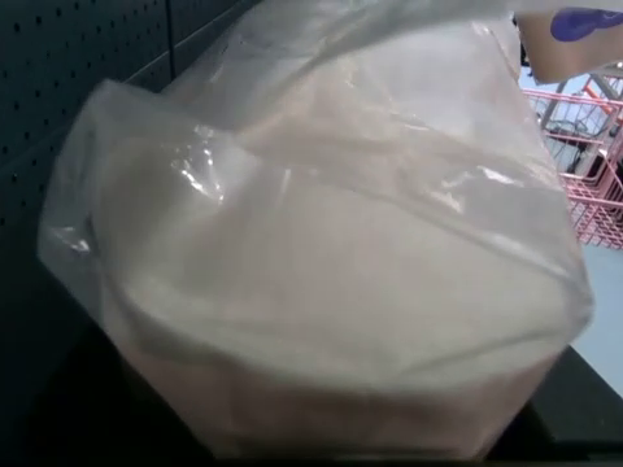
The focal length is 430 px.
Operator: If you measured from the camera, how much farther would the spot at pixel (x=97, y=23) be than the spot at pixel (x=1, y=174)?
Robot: Subtracting the depth of the spot at pixel (x=1, y=174) from that of the spot at pixel (x=97, y=23) gives 8.9cm.
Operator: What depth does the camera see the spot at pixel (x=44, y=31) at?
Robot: Relative to the camera, the spot at pixel (x=44, y=31) sits at a depth of 32.4cm.
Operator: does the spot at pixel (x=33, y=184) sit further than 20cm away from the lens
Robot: yes
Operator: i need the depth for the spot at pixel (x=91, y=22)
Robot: From where the picture was taken, the spot at pixel (x=91, y=22) is about 38.2cm away.
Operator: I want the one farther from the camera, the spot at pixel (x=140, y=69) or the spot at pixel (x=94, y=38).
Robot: Of the spot at pixel (x=140, y=69) and the spot at pixel (x=94, y=38), the one with the larger depth is the spot at pixel (x=140, y=69).
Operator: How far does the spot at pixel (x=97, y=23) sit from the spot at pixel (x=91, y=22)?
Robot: Taking depth into account, the spot at pixel (x=91, y=22) and the spot at pixel (x=97, y=23) are 1.0cm apart.
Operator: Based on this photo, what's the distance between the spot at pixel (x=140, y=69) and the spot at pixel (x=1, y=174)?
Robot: From the spot at pixel (x=140, y=69) to the spot at pixel (x=1, y=174) it is 23.6cm.
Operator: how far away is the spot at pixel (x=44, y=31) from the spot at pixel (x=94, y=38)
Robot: Measured point to point, the spot at pixel (x=94, y=38) and the spot at pixel (x=44, y=31) are 6.9cm apart.
